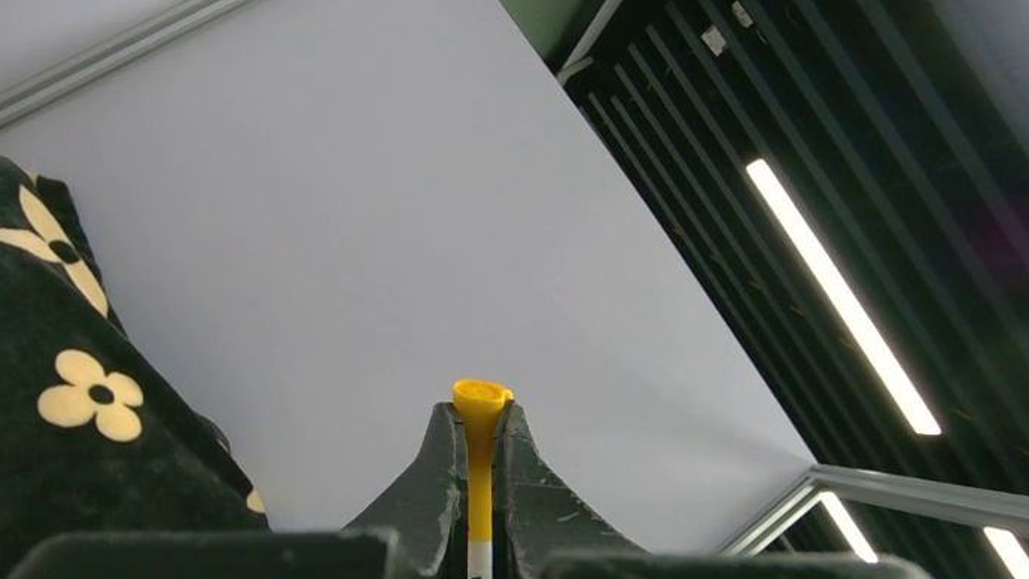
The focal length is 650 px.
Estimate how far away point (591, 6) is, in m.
2.28
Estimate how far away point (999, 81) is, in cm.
145.6
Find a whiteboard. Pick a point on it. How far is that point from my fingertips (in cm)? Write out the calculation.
Where the fingertips would meet: pixel (482, 415), depth ≈ 14.9 cm
Whiteboard: pixel (373, 231), depth ≈ 87.8 cm
Forward = object depth - fingertip depth = 87.8 - 14.9 = 72.9 cm
Right of the fingertips ≈ -14.9 cm
Down from the fingertips ≈ -15.6 cm
Straight-line distance = √(forward² + right² + down²) = √(72.9² + (-14.9)² + (-15.6)²) = 76.0 cm
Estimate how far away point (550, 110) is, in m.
0.93
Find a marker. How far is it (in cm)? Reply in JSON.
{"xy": [483, 398], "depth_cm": 13.8}
